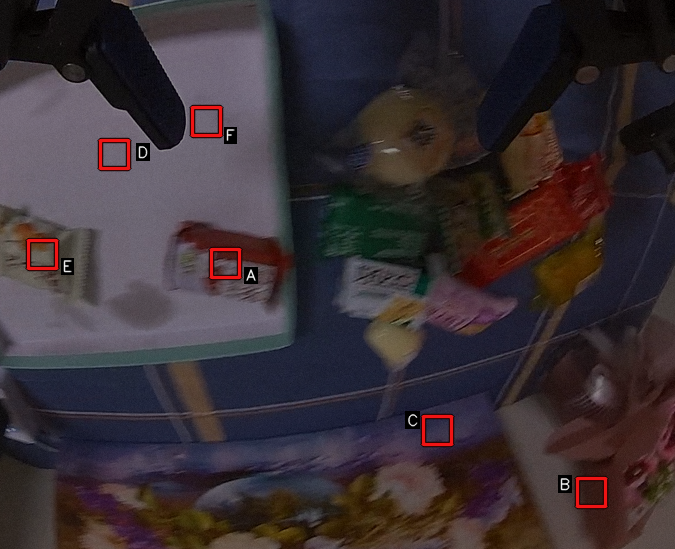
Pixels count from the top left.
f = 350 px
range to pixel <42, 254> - 172 mm
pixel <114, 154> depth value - 174 mm
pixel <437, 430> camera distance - 407 mm
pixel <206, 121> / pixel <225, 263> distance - 87 mm
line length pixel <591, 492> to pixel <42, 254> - 693 mm
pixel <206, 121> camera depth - 180 mm
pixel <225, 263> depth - 208 mm
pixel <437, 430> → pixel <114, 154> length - 446 mm
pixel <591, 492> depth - 347 mm
